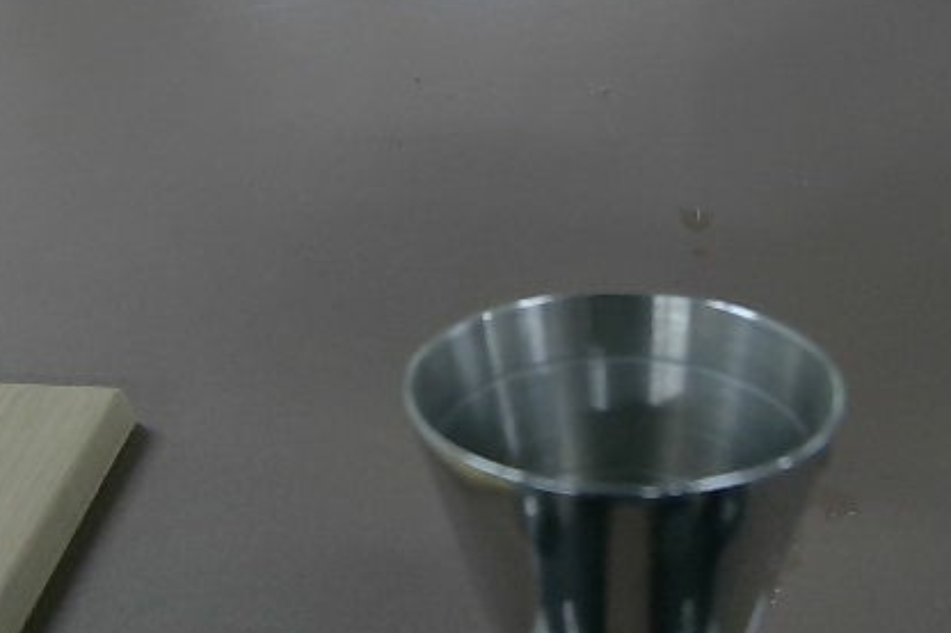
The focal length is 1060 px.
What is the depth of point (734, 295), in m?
0.381
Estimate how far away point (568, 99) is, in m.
0.502
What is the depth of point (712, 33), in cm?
54.2
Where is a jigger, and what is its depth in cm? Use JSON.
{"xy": [627, 444], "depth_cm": 14.6}
